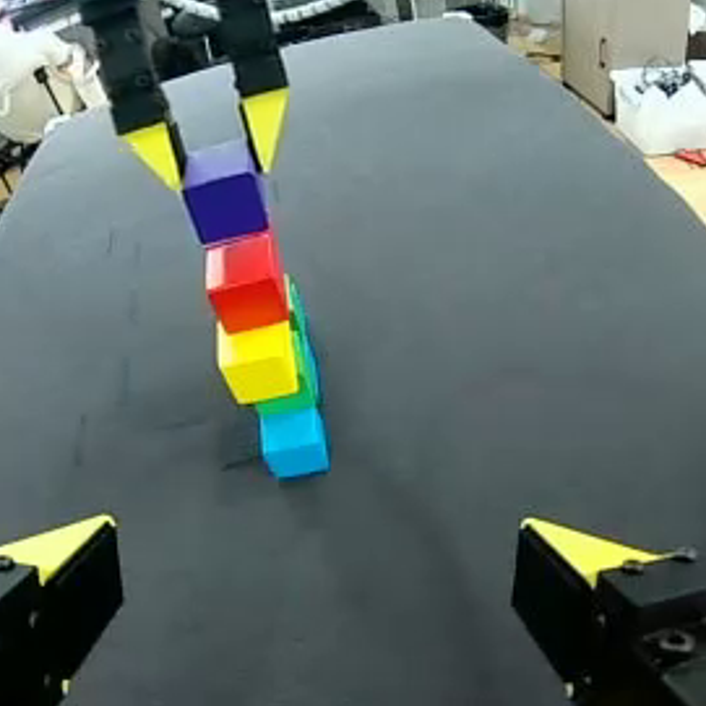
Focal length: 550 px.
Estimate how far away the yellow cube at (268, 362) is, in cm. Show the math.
Physical size: about 3.4 cm
Endpoints: (220, 366), (296, 360)
Size in pixels = sqrt((296 - 220)^2 + (366 - 360)^2) = 76 px
Distance = focal length * physical size / size in pixels = 550 * 3.4 / 76 = 24.6 cm
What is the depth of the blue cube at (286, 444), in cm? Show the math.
Physical size: about 3.2 cm
Endpoints: (261, 449), (323, 439)
Size in pixels = sqrt((323 - 261)^2 + (449 - 439)^2) = 63 px
Distance = focal length * physical size / size in pixels = 550 * 3.2 / 63 = 27.9 cm
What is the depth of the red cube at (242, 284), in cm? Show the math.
Physical size: about 3.3 cm
Endpoints: (210, 294), (282, 273)
Size in pixels = sqrt((282 - 210)^2 + (294 - 273)^2) = 75 px
Distance = focal length * physical size / size in pixels = 550 * 3.3 / 75 = 24.2 cm
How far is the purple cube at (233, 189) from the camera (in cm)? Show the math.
Physical size: about 3.2 cm
Endpoints: (185, 202), (260, 182)
Size in pixels = sqrt((260 - 185)^2 + (202 - 182)^2) = 78 px
Distance = focal length * physical size / size in pixels = 550 * 3.2 / 78 = 22.6 cm
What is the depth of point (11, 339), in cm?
42.9
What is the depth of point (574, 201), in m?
0.41
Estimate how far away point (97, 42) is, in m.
0.19
